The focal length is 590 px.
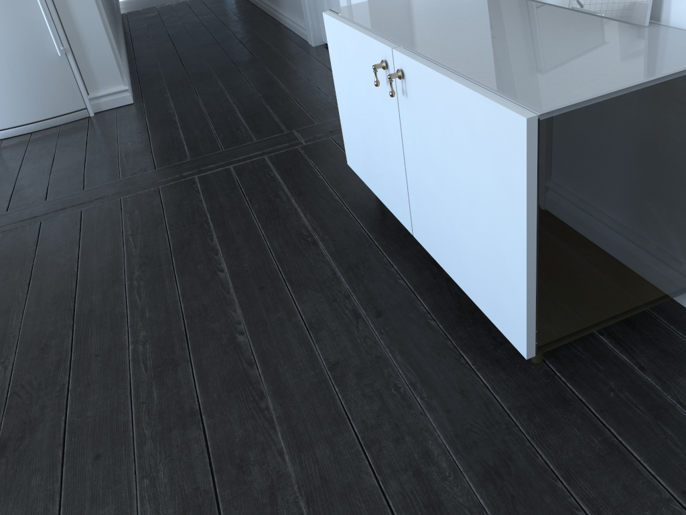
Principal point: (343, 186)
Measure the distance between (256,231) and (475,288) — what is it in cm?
101

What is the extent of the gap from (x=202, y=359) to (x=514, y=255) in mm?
956

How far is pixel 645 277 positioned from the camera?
860cm

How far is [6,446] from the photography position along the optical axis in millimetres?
1539

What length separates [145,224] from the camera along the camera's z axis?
2451 mm

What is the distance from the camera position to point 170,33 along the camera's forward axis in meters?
5.61

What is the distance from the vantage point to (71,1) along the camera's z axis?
355 centimetres

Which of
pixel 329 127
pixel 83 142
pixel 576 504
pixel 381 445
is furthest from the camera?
pixel 83 142

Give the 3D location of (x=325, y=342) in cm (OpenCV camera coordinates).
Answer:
(-5, 45, 169)

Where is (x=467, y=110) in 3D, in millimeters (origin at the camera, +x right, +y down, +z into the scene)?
(271, -167, 1286)

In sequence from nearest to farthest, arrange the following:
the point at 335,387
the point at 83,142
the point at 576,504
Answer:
1. the point at 576,504
2. the point at 335,387
3. the point at 83,142

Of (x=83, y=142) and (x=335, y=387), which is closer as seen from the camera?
(x=335, y=387)

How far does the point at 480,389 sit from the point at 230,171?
1.68 m

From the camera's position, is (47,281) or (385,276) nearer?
(385,276)

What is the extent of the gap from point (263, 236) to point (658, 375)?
1.38 m

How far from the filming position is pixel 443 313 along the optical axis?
1.72 metres

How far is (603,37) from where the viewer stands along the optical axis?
6.99m

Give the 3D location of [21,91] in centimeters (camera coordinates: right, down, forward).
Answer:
(-195, -58, 357)

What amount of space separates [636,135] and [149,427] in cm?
880

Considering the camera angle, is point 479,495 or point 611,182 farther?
point 611,182

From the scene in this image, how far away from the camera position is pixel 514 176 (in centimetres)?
118

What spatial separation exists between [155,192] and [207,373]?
1.24m

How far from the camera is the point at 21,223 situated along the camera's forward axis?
2626 millimetres
